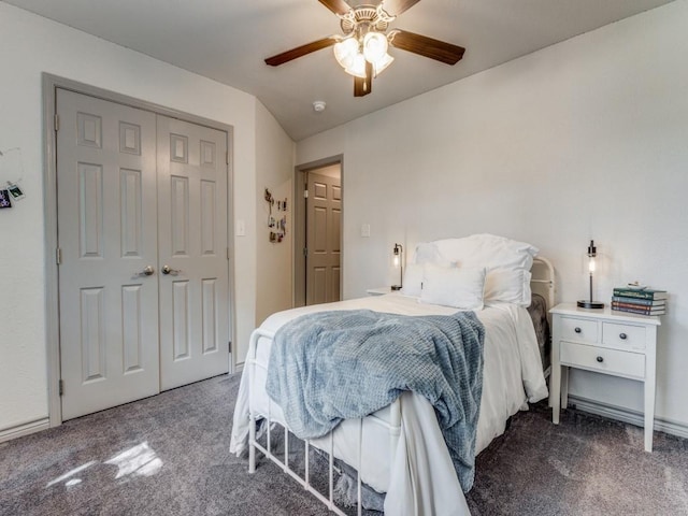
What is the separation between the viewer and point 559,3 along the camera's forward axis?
2.02 meters

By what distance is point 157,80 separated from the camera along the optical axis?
2613 mm

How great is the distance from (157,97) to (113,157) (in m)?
0.60

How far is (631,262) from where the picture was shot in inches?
85.3

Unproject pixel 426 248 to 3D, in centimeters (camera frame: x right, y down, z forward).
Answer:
(69, -8, 284)

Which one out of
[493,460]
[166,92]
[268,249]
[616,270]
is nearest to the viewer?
[493,460]

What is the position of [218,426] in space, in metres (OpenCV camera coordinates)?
(-0.80, 1.07, 2.15)

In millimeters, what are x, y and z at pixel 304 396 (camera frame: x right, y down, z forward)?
(-159, 561, 1365)

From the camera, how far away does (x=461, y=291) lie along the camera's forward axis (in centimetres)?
215

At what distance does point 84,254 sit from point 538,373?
2984 millimetres

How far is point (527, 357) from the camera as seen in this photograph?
1.91 m

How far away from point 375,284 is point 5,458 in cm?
291

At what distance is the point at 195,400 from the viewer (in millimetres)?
2531

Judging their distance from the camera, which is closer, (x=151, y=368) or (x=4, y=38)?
(x=4, y=38)

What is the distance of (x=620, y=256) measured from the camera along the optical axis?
220 centimetres

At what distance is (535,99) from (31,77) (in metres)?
3.41

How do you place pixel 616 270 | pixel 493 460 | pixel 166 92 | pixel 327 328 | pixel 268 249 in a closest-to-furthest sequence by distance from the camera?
pixel 327 328, pixel 493 460, pixel 616 270, pixel 166 92, pixel 268 249

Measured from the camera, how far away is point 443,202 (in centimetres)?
305

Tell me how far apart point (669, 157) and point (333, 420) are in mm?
2495

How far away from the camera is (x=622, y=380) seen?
7.26 feet

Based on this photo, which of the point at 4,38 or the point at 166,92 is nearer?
the point at 4,38

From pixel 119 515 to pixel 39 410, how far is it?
1205 mm

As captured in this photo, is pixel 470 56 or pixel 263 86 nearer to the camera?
pixel 470 56
